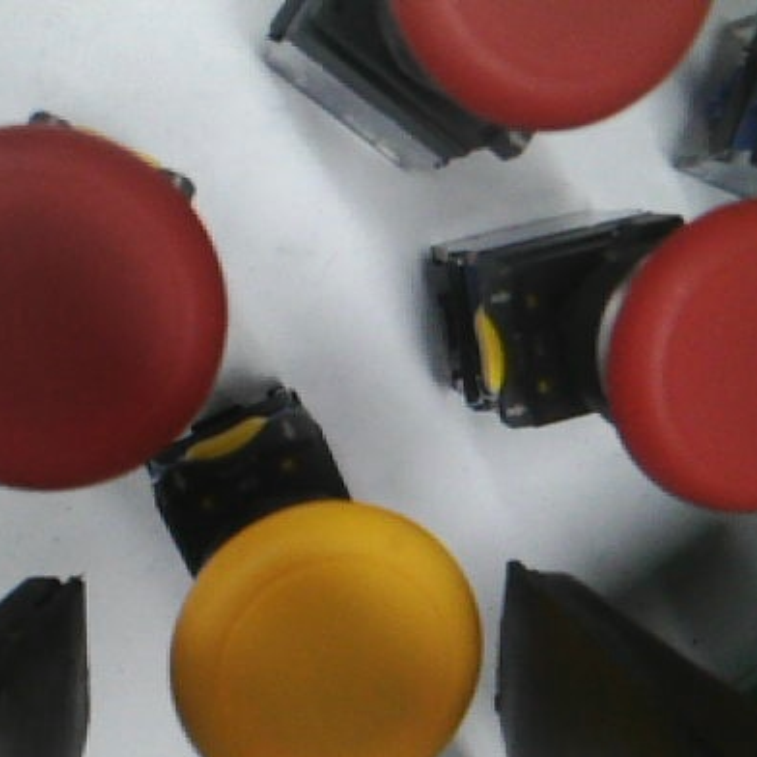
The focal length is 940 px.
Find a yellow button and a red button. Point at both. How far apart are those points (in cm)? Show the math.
Yellow button: at (327, 642), depth ≈ 11.3 cm
Red button: at (41, 308), depth ≈ 9.8 cm
Gap in the image plane ≈ 4.8 cm
Depth gap = 11.3 - 9.8 = 1.5 cm
Distance = sqrt(gap in the image plane^2 + depth gap^2) = sqrt(4.8^2 + 1.5^2) = 5.0 cm
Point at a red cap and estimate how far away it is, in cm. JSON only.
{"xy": [520, 62], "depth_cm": 10.2}
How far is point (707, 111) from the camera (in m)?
0.19
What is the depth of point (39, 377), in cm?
9.9
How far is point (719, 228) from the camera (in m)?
0.11
